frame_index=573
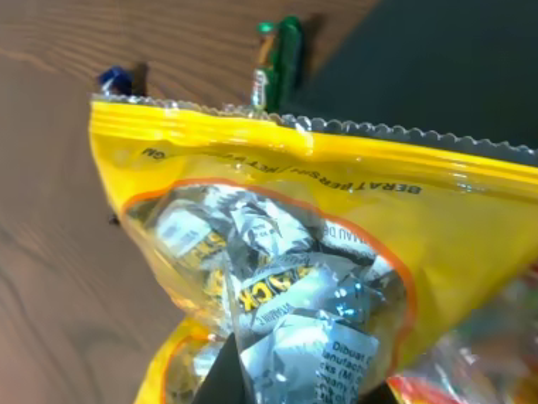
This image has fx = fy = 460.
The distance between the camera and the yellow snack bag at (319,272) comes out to 7 cm.
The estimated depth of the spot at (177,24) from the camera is 40 cm.
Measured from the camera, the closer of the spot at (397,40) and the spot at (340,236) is the spot at (340,236).
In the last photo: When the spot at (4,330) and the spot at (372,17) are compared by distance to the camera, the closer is the spot at (372,17).
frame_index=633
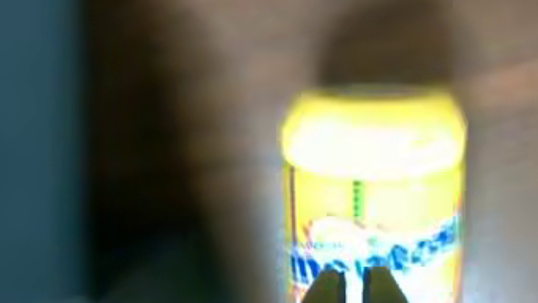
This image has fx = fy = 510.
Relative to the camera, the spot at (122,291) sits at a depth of 16 cm.
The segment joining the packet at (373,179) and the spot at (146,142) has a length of 11 cm.
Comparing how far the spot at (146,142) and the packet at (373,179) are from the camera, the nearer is the packet at (373,179).
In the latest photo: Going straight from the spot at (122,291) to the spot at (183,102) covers 8 cm.
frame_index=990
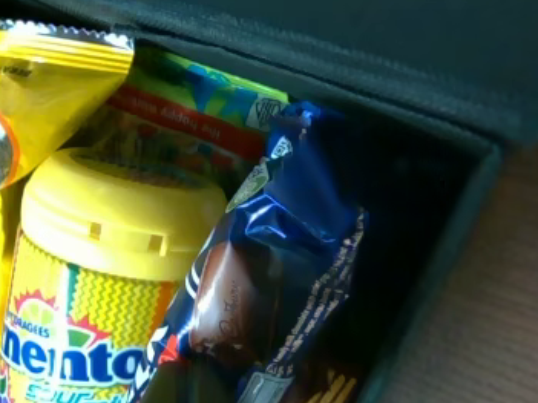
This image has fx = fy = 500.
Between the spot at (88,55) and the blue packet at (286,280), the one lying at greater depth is the spot at (88,55).
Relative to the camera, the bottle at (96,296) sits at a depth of 11 cm.
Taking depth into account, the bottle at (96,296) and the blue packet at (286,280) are 4 cm apart.
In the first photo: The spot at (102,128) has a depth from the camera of 11 cm.
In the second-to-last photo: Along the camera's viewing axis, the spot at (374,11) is 19 cm out.
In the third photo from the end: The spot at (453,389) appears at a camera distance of 19 cm.
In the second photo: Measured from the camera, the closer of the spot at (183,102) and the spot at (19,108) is the spot at (19,108).
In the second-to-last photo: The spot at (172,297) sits 19 cm from the camera.
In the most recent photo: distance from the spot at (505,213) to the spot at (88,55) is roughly 12 cm
